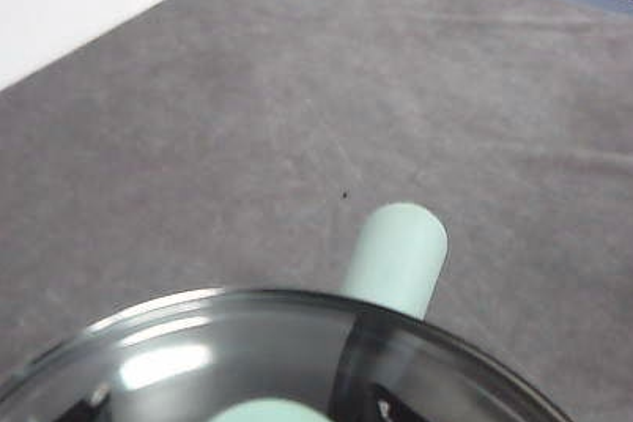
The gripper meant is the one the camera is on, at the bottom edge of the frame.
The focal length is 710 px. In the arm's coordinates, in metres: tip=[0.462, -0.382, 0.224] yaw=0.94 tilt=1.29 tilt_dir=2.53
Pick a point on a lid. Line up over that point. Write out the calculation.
Lid: pixel (181, 356)
Going straight down, the gripper lands at: (242, 410)
Gap right in the image ≈ -0.020 m
Gap up in the image ≈ 0.058 m
Image right, in the arm's axes = (cos(yaw), sin(yaw)) = (cos(0.94), sin(0.94)) = (0.590, 0.808)
Image up, in the arm's axes = (-sin(yaw), cos(yaw)) = (-0.808, 0.590)
Move = gap right * image right + gap up * image up = -0.020 * (0.590, 0.808) + 0.058 * (-0.808, 0.590) = (-0.059, 0.018) m
Goal = tip + move = (0.462, -0.382) + (-0.059, 0.018) = (0.403, -0.364) m
Distance to move = sqrt((-0.059)^2 + 0.018^2) = 0.062 m
Already lined up (within 0.02 m)? 0.062 >= 0.02, so no
